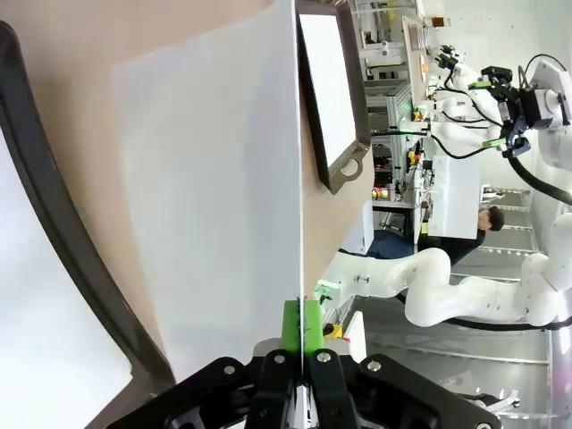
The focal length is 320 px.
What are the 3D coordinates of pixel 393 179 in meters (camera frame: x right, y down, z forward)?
(0.841, -0.418, 2.532)

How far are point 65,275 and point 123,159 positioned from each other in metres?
0.11

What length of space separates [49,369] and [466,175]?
8.327 ft

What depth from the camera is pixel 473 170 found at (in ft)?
7.01

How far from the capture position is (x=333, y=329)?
1.10 m

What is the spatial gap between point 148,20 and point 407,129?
2289 millimetres

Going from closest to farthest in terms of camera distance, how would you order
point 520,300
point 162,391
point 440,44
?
point 162,391 < point 520,300 < point 440,44

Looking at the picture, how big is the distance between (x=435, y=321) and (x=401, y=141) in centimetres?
173.3

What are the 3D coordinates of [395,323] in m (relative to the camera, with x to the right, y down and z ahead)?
(1.439, 1.286, 4.170)

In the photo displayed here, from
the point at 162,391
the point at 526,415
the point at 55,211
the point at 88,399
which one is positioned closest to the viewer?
the point at 55,211

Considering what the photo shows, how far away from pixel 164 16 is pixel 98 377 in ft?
1.18

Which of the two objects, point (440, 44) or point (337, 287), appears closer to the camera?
point (337, 287)

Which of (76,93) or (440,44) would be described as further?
(440,44)

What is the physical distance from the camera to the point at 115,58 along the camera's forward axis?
0.755 feet

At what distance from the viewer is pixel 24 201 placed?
0.18 m

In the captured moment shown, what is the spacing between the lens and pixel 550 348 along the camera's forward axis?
304.7cm

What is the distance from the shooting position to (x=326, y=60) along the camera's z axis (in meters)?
0.59

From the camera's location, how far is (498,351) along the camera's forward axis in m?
3.47

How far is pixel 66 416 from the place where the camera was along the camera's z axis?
20.2cm

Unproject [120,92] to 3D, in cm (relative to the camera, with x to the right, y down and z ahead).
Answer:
(-15.3, -12.3, 24.3)

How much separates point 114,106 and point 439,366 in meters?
4.37

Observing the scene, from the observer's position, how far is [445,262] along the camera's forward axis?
86.8cm

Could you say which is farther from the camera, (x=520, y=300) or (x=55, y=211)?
(x=520, y=300)
